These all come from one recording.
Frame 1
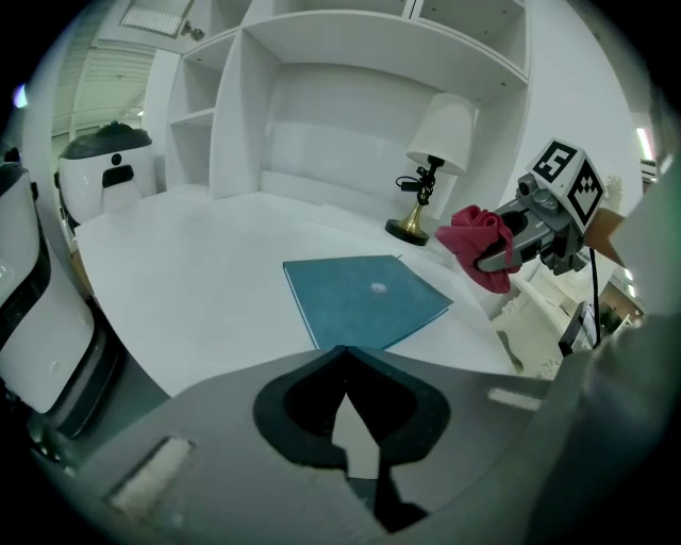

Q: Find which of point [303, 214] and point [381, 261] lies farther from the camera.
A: Point [303, 214]
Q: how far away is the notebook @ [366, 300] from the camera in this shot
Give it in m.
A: 0.183 m
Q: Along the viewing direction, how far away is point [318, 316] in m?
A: 0.148 m
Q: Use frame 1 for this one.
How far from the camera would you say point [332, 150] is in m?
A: 0.474 m
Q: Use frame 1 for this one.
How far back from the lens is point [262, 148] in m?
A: 0.468 m
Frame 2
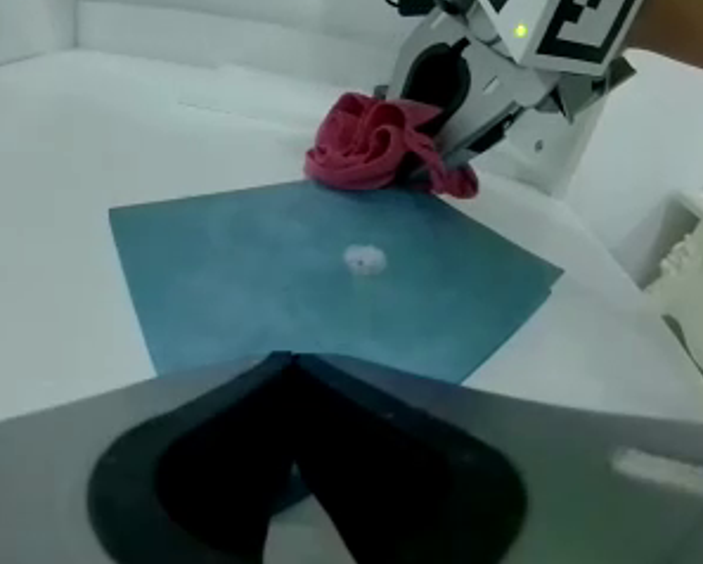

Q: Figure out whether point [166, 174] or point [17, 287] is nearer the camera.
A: Point [17, 287]
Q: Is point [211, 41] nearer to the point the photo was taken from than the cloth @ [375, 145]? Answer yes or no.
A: No
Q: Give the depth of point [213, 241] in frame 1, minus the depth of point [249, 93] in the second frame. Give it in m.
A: -0.154 m
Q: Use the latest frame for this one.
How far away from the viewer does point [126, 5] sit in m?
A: 0.357 m
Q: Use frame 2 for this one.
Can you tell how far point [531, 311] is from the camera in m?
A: 0.187 m
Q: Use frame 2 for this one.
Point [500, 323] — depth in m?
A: 0.172 m
